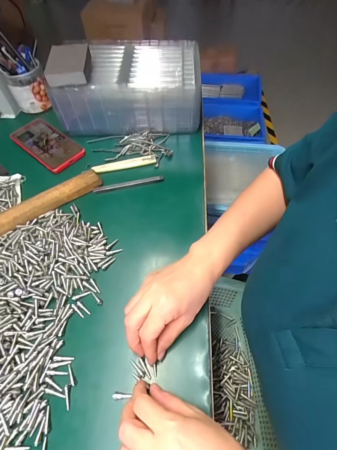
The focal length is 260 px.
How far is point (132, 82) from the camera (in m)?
0.490
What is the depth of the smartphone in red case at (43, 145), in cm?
53.3
